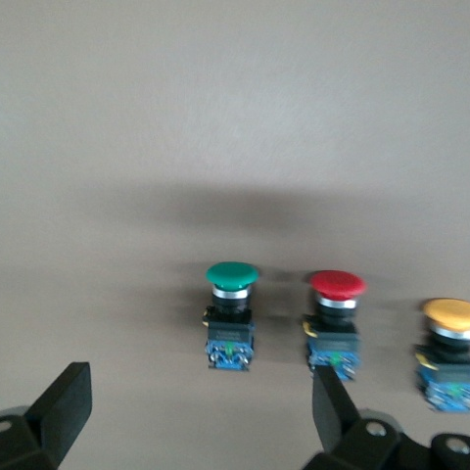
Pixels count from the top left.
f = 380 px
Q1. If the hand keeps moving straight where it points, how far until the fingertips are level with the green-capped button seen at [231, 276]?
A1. 11.6 centimetres

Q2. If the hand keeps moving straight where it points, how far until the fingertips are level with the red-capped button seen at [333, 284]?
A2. 11.2 centimetres

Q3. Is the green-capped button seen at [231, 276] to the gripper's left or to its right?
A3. Right

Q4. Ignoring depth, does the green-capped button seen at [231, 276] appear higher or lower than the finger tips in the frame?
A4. Higher

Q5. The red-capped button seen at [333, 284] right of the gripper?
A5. Yes

